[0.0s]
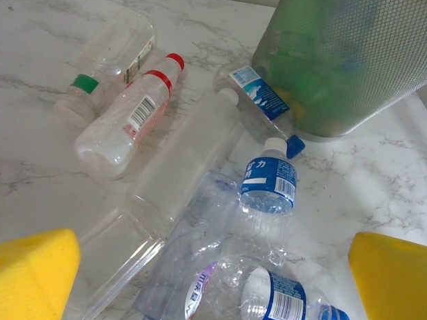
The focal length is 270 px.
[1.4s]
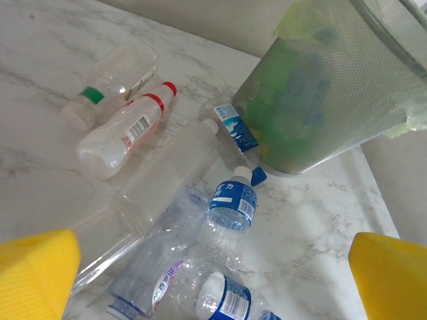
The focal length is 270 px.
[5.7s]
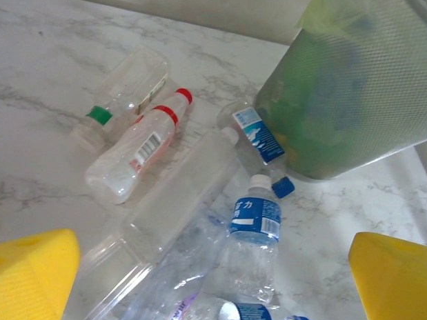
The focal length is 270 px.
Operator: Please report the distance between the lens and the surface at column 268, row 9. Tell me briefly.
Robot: Maybe 55.3 cm.
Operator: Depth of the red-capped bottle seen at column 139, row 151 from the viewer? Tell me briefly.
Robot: Roughly 31.9 cm.
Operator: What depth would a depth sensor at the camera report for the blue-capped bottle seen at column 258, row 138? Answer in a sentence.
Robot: It's roughly 39.7 cm from the lens.
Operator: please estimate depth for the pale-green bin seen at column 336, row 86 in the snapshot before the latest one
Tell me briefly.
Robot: 33.8 cm from the camera.
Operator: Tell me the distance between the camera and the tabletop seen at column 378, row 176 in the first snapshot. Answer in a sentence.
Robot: I'd say 45.1 cm.
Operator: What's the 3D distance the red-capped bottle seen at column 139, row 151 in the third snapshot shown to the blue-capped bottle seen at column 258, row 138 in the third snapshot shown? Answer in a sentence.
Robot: The distance is about 17.3 cm.
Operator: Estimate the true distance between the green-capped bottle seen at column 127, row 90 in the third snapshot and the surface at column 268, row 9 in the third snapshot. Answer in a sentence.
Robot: That's roughly 37.4 cm.
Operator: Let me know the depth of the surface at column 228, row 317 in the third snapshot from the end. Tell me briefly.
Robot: About 28.2 cm.
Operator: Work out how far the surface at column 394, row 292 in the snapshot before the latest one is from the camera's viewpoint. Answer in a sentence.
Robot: Its depth is about 7.5 cm.
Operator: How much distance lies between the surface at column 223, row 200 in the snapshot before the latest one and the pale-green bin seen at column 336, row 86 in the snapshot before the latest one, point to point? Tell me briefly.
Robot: Around 20.7 cm.
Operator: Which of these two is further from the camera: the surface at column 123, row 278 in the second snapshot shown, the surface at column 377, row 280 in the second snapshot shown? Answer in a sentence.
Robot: The surface at column 123, row 278 in the second snapshot shown is the more distant one.
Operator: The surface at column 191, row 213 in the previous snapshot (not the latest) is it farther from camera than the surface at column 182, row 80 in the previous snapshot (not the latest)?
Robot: no
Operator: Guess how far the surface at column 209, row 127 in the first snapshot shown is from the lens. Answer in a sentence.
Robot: It's about 32.6 cm away.
